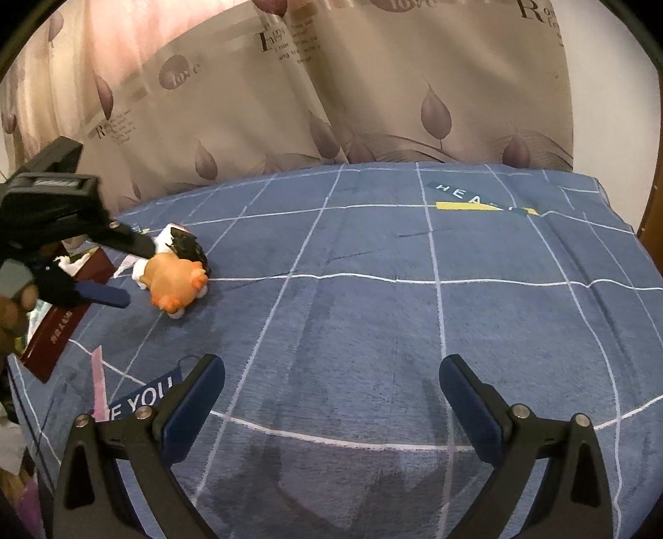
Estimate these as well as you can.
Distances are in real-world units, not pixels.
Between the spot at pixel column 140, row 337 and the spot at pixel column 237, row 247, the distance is 14.6 cm.
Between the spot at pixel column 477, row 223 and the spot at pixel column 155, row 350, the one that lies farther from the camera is the spot at pixel column 477, row 223.
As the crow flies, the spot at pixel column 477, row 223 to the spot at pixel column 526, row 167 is 25.8 cm.
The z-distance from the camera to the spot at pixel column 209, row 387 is 8.5 cm.
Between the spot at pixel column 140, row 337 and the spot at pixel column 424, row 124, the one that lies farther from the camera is the spot at pixel column 424, row 124.
